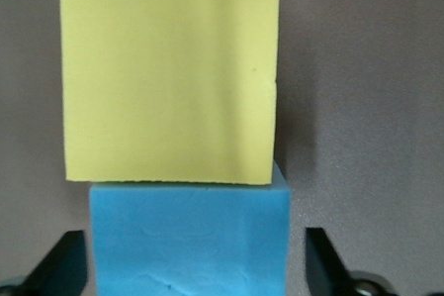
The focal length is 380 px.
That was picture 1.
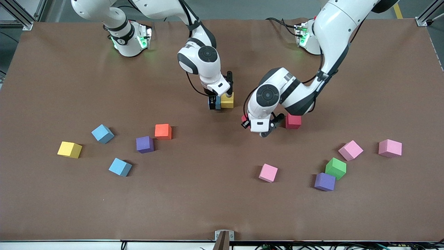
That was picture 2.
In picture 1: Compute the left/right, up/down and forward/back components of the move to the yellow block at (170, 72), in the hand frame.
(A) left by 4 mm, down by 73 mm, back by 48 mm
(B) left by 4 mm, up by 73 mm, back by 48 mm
B
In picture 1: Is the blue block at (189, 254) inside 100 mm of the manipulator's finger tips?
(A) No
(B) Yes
B
